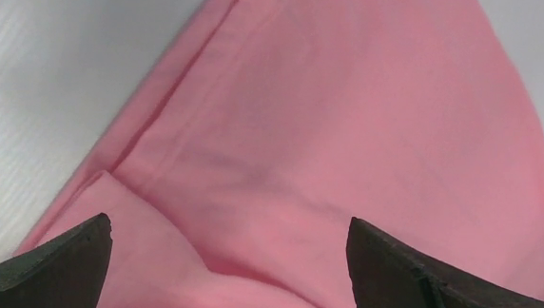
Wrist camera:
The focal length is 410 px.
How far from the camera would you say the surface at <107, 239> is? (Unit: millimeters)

138 mm

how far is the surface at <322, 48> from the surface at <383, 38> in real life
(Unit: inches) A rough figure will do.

2 in

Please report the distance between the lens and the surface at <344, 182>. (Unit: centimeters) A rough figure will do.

29 cm

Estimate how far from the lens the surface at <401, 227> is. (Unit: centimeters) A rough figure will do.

33 cm

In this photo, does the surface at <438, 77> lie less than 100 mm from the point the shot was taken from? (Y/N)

N

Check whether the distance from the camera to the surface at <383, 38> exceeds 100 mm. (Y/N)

Y

